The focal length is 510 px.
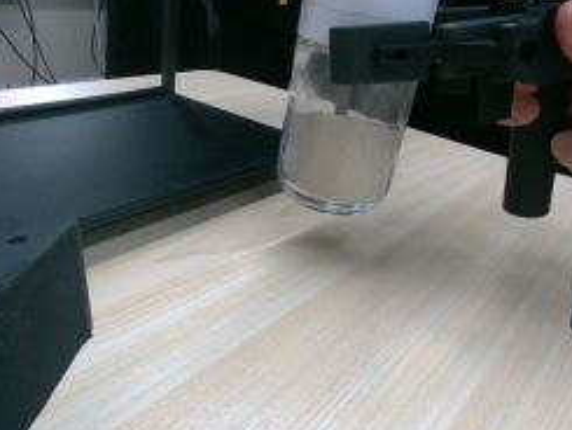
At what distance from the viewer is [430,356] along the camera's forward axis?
0.671 feet

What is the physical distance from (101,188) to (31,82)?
1528mm

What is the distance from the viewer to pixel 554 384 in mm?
201

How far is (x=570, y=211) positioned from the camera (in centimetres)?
36.3

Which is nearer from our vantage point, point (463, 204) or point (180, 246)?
point (180, 246)

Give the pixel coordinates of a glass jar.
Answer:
(344, 136)

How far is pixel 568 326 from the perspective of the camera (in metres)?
0.24

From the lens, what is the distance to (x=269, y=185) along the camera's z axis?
1.124 ft

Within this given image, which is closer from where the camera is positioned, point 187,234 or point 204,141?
point 187,234

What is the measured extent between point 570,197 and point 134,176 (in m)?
0.32

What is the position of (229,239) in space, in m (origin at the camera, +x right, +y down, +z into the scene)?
(-0.030, 0.013, 0.268)

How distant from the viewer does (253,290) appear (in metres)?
0.23

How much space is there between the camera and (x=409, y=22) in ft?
0.67

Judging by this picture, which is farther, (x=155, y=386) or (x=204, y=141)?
(x=204, y=141)

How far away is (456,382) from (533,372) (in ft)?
0.12

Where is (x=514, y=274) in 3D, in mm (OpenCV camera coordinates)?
(124, 32, 275)

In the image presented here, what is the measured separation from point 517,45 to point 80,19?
5.677 ft

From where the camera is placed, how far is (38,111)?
1.310 ft
